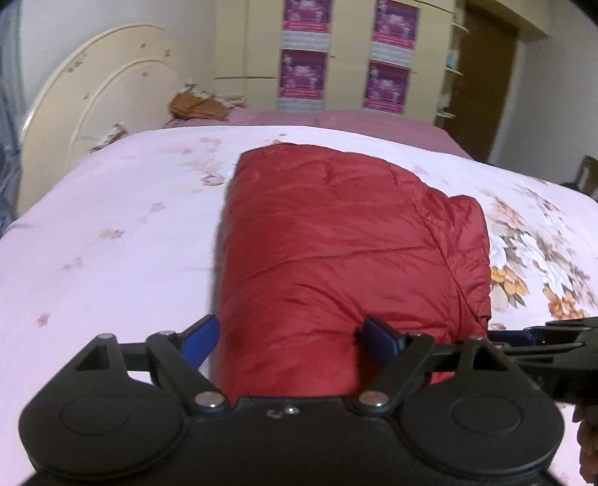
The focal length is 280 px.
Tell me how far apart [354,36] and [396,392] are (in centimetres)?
260.2

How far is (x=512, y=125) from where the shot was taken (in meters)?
2.409

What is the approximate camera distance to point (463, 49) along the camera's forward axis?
199.1cm

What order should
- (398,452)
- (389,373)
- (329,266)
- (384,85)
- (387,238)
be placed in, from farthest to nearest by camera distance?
(384,85)
(387,238)
(329,266)
(389,373)
(398,452)

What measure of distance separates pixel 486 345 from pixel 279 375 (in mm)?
90

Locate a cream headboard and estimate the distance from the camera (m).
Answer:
(97,97), 0.746 m

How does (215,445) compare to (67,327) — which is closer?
(215,445)

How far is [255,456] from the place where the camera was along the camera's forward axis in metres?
0.043

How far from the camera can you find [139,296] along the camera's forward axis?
220 mm

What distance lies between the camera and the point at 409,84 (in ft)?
6.686

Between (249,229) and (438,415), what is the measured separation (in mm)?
186

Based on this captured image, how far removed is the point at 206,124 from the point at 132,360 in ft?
5.280

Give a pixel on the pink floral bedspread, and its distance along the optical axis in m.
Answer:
[112,224], 0.293 m

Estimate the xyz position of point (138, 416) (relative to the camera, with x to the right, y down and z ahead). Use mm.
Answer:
(-35, 37, 48)

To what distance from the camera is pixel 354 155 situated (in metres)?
0.298

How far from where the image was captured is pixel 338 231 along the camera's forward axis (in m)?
0.195

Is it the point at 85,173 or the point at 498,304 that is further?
the point at 85,173

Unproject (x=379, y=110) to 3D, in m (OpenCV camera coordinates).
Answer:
(0.804, -1.320, 2.240)

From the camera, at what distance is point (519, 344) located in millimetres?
144

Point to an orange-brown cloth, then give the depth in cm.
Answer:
[198,105], 146.9 cm

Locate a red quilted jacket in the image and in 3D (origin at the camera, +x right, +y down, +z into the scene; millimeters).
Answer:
(336, 239), at (30, -9, 188)
